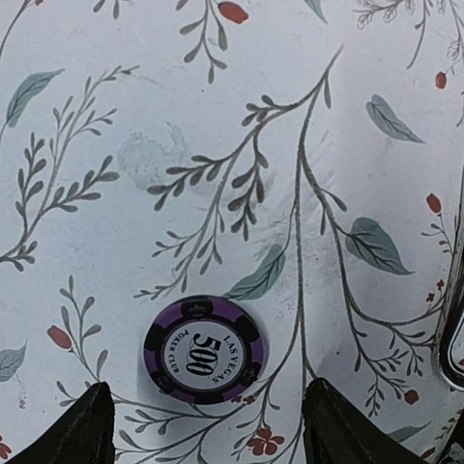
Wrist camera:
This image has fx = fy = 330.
How far off is the silver handle near (461, 294) from the hand's fingertips? Answer: roughly 0.099 metres
